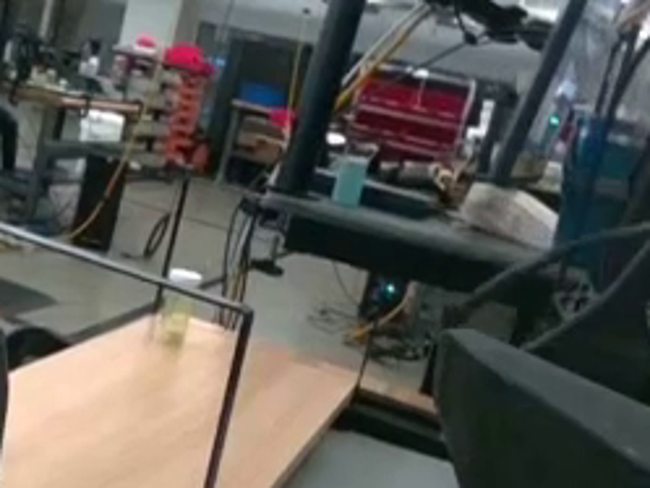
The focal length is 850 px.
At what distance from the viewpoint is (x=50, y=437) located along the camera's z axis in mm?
541

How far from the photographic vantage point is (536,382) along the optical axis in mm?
94

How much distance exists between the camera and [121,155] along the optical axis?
3.467 metres

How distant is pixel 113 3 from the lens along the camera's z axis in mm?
4343

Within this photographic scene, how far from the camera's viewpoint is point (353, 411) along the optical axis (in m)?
0.846

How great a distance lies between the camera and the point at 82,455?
0.532 m
